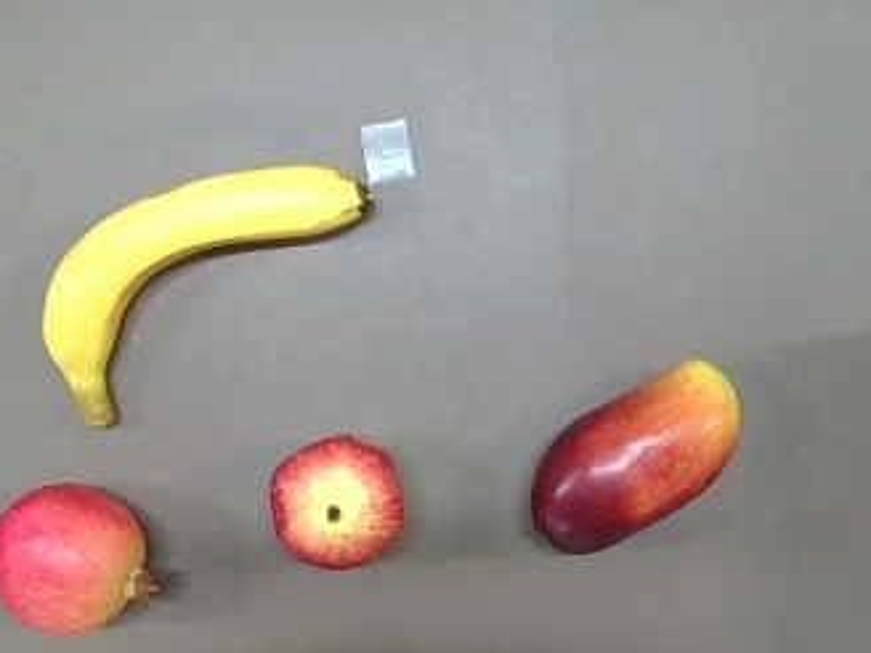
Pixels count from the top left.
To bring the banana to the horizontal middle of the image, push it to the right.
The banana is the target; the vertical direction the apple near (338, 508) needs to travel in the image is up.
